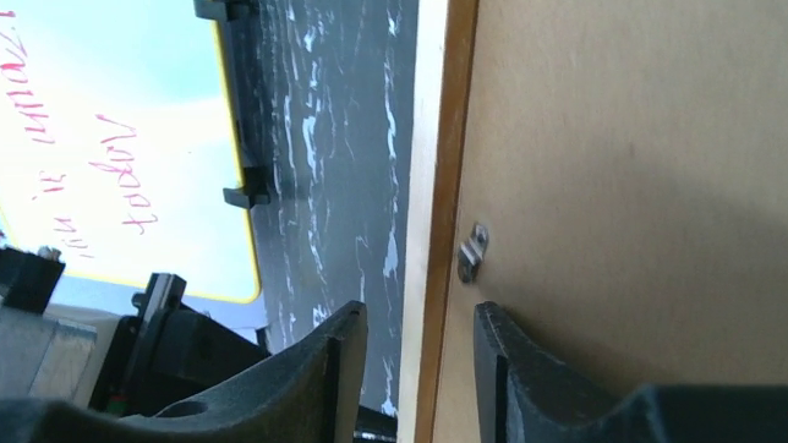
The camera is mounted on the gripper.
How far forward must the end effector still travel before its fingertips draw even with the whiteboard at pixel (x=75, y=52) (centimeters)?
31.6 centimetres.
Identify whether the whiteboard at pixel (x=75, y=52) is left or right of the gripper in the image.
Left.
